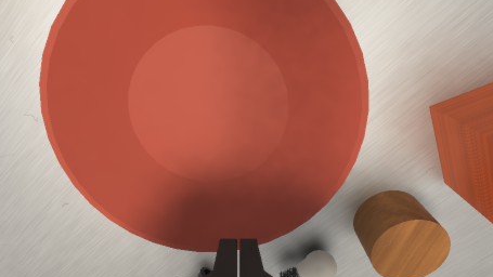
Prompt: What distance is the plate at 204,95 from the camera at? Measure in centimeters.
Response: around 16.2 centimetres

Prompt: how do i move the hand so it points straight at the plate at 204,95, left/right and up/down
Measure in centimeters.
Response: left 1.7 centimetres and up 6.3 centimetres

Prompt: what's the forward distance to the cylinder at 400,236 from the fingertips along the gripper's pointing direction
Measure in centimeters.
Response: around 1.4 centimetres

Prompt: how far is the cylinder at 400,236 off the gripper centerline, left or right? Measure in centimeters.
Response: right 8.1 centimetres

